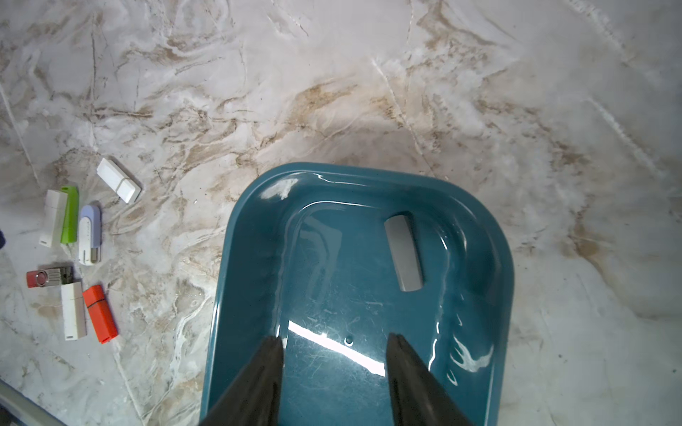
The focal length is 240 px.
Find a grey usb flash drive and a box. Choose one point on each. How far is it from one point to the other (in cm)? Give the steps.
Grey usb flash drive: pixel (403, 252), depth ~ 18.3 cm
Box: pixel (332, 277), depth ~ 19.9 cm
Difference in the image plane ~ 5.9 cm
Depth difference = 19.9 - 18.3 = 1.6 cm
Straight-line distance = sqrt(difference in the image plane**2 + depth difference**2) = sqrt(5.9**2 + 1.6**2) = 6.1 cm
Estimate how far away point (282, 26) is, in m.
0.218
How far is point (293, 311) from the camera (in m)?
0.205
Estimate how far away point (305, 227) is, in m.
0.204
